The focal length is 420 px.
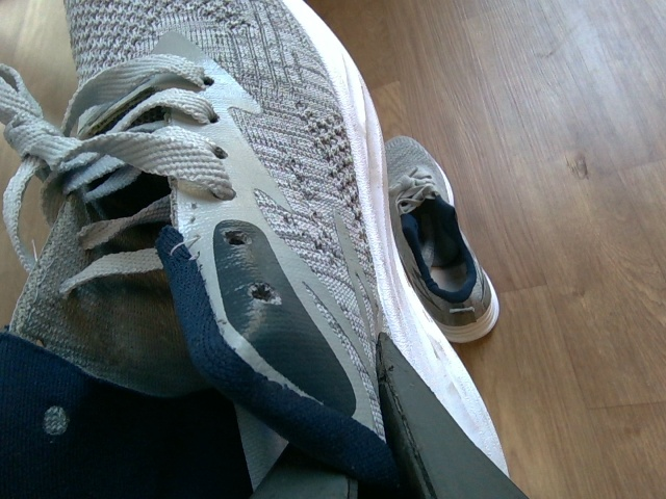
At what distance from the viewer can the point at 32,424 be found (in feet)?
0.290

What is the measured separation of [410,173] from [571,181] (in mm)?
211

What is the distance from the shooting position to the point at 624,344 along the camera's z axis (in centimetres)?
45.0

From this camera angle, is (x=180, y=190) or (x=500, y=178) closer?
(x=180, y=190)

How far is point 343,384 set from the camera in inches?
2.76

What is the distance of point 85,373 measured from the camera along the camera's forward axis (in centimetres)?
9.8

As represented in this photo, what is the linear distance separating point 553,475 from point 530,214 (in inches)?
11.67

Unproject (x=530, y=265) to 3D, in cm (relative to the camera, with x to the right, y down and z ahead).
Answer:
(23.9, 1.4, 50.2)

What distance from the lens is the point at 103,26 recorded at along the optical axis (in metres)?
0.131

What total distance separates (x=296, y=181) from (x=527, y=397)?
46.2cm

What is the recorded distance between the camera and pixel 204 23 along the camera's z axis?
0.127m

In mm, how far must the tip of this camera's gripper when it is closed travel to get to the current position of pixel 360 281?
18

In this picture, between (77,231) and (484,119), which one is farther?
(484,119)

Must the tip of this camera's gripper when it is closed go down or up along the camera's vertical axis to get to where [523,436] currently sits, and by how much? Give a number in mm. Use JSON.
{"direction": "down", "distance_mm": 177}

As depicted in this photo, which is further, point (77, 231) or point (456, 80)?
point (456, 80)

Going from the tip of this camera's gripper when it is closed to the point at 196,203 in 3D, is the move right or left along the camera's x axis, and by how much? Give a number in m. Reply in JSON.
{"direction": "left", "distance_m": 0.033}

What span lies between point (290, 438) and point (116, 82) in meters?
0.102

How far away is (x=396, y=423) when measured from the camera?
0.070 m

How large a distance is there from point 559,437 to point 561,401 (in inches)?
1.45

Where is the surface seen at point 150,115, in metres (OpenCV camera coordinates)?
(-0.045, -0.034, 0.101)

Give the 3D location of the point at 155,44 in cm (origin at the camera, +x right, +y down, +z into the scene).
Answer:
(-5.5, -6.5, 12.7)

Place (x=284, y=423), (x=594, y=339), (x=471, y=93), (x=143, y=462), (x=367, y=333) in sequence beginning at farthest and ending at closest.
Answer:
(x=471, y=93) → (x=594, y=339) → (x=143, y=462) → (x=367, y=333) → (x=284, y=423)

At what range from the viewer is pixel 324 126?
4.68 inches

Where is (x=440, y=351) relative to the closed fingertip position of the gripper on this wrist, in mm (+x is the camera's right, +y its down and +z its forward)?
(28, 11, 39)

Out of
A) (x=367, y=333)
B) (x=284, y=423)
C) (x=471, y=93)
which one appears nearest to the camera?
(x=284, y=423)

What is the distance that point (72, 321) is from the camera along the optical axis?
10.5 cm
